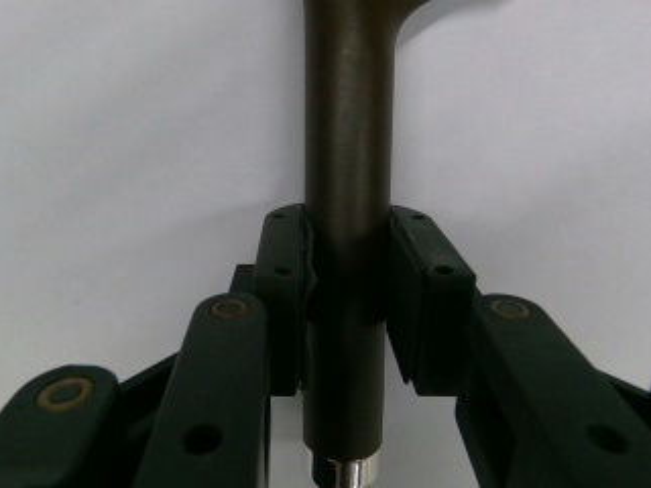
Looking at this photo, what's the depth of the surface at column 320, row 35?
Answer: It's 0.081 m away.
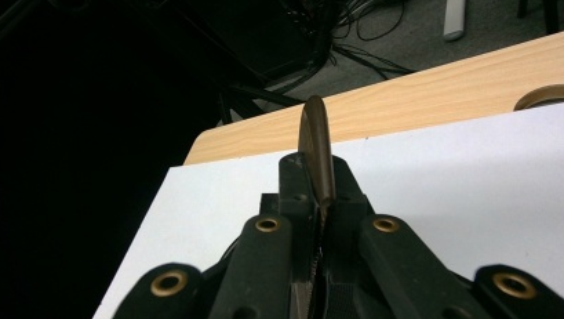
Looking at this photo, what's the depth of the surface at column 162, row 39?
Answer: It's 1.251 m away.
